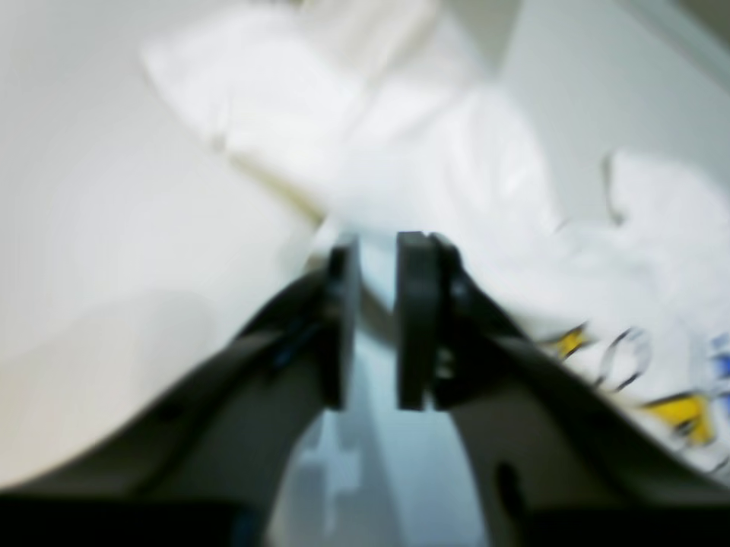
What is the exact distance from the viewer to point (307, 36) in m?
0.265

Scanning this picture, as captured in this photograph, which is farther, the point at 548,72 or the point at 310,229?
the point at 548,72

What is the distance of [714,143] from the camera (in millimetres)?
390

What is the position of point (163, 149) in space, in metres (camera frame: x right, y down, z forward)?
(-0.105, -0.065, 0.225)

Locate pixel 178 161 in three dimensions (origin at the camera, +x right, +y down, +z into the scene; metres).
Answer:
(-0.098, -0.059, 0.225)

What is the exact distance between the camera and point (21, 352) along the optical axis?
185 millimetres

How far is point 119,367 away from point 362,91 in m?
0.204

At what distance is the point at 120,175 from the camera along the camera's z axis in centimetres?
21.5

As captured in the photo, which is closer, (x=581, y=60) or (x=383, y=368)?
(x=383, y=368)

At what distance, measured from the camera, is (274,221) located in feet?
0.763

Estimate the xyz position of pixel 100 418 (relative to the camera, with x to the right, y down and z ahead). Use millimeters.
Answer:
(-115, 64, 188)

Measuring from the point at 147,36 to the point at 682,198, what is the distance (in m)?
0.425

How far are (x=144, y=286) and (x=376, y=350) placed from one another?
4.73 inches

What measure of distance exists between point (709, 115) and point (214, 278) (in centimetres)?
49.8

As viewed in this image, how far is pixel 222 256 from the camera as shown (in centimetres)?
22.0

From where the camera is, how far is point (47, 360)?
0.615ft

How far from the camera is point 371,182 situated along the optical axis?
9.84 inches

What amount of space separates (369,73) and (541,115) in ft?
0.473

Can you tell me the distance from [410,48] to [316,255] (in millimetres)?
164

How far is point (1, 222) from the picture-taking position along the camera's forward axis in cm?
19.5
